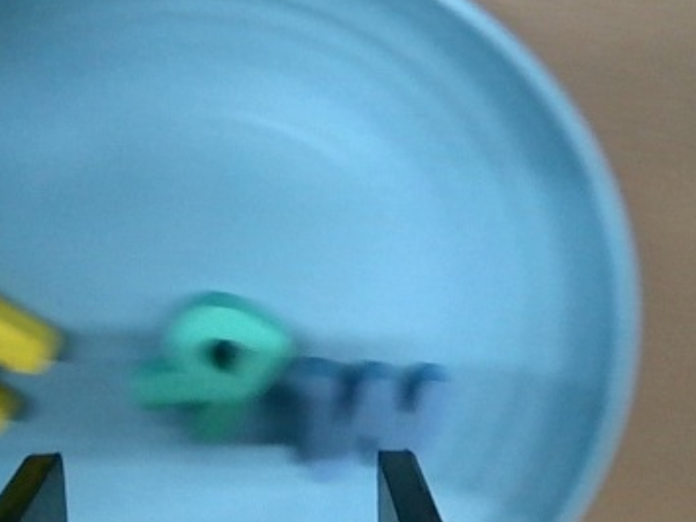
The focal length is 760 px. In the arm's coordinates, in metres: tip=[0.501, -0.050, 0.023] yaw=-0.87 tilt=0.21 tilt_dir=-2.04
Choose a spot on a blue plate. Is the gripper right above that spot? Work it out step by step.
Blue plate: pixel (124, 112)
Spot straight below the gripper: (218, 430)
Gap right in the picture ≈ -0.017 m
Gap up in the picture ≈ 0.076 m
Picture right, in the arm's axes = (cos(yaw), sin(yaw)) = (cos(-0.87), sin(-0.87)) = (0.645, -0.764)
Picture up, in the arm's axes = (-sin(yaw), cos(yaw)) = (0.764, 0.645)
Move = gap right × picture right + gap up × picture up = -0.017 × (0.645, -0.764) + 0.076 × (0.764, 0.645) = (0.047, 0.062) m
New position = tip + move = (0.501, -0.050) + (0.047, 0.062) = (0.548, 0.012) m
Distance to move = √(0.047² + 0.062²) = 0.078 m
Lined up (within 0.02 m)? 0.078 ≥ 0.02, so no
